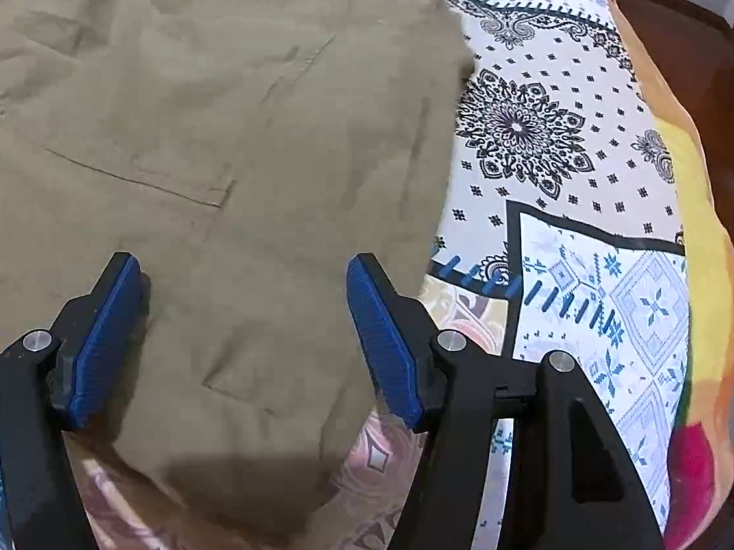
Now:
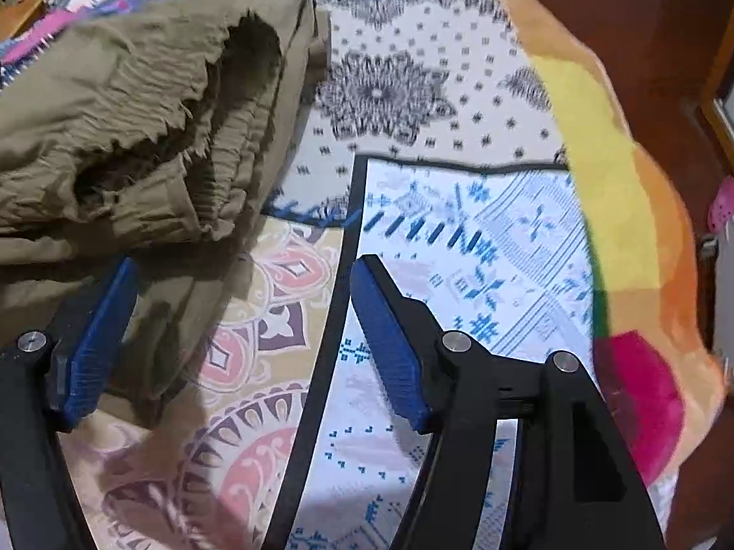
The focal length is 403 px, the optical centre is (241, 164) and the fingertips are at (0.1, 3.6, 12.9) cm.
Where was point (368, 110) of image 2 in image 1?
[511, 147]
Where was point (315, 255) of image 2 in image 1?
[482, 331]
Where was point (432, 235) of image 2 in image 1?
[579, 312]
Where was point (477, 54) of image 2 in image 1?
[608, 103]
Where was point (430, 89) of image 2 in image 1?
[568, 135]
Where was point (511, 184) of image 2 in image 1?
[638, 261]
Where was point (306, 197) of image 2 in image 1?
[466, 252]
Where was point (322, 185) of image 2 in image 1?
[479, 237]
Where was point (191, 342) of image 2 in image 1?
[347, 435]
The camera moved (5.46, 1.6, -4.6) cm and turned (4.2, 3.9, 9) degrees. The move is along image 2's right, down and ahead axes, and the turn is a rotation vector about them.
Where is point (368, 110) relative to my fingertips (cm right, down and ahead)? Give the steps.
Same point in image 1: (511, 147)
Lens distortion: too large to triangulate
Estimated depth ≈ 24.2 cm
Right of the camera ≈ 8.0 cm
Down from the camera ≈ -3.4 cm
Offset = (right, down, depth) - fingertips = (8.0, -3.4, 24.2) - (0.1, 3.6, 12.9) = (7.9, -7.0, 11.3) cm
Between the fingers? no
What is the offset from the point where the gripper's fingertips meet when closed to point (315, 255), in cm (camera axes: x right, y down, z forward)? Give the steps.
Same point in image 1: (482, 331)
Lens distortion: too large to triangulate
Estimated depth ≈ 16.1 cm
Right of the camera ≈ 3.1 cm
Down from the camera ≈ 3.7 cm
Offset = (right, down, depth) - fingertips = (3.1, 3.7, 16.1) - (0.1, 3.6, 12.9) = (3.0, 0.1, 3.2) cm
Between the fingers? no
